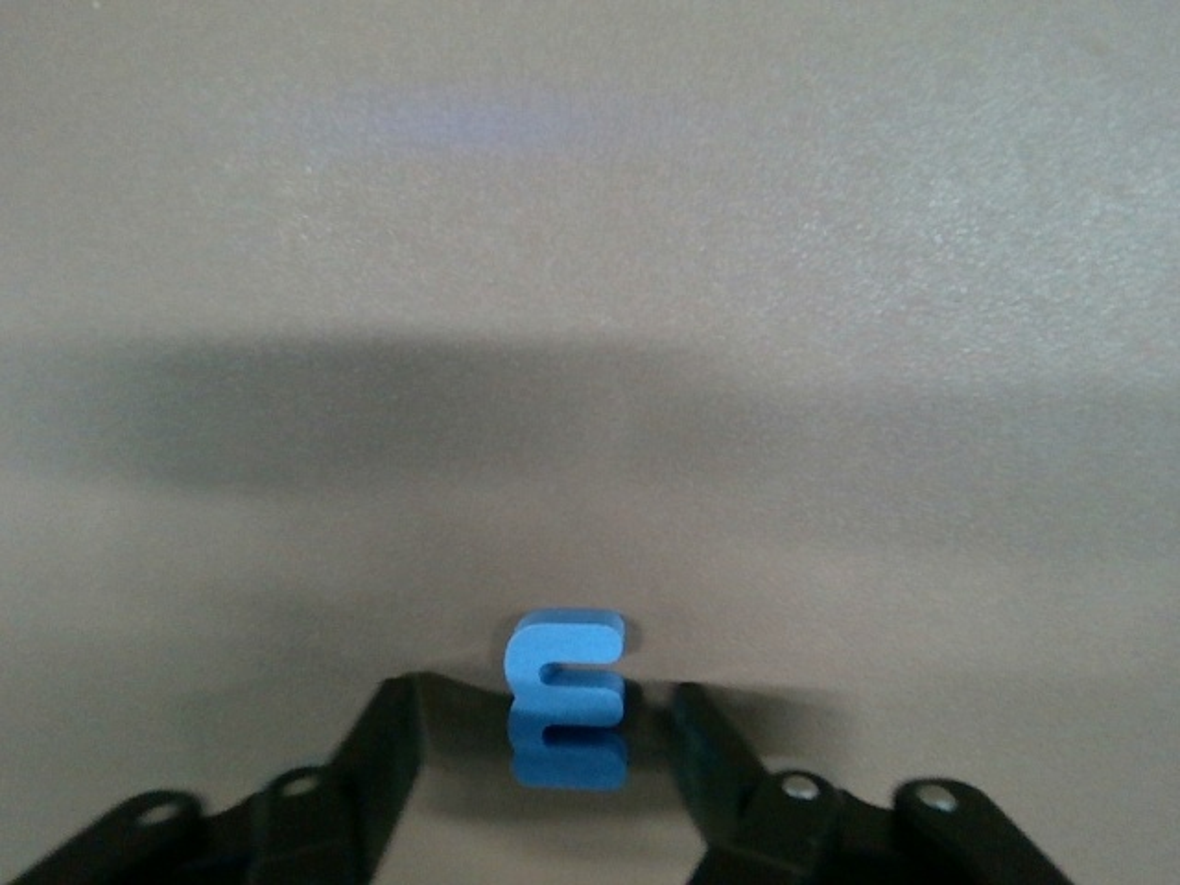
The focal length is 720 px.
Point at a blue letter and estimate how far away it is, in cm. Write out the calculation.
Location: (566, 697)
Edge pixels: (564, 609), (567, 787)
Size in the image = sqrt((567 - 564)**2 + (787 - 609)**2) = 178 px
Real size ~ 3.8 cm
Distance = focal length * real size / size in the image = 720 * 3.8 / 178 = 15.4 cm
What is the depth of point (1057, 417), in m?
0.13
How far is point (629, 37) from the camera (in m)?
0.13
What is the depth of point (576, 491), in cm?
14.5
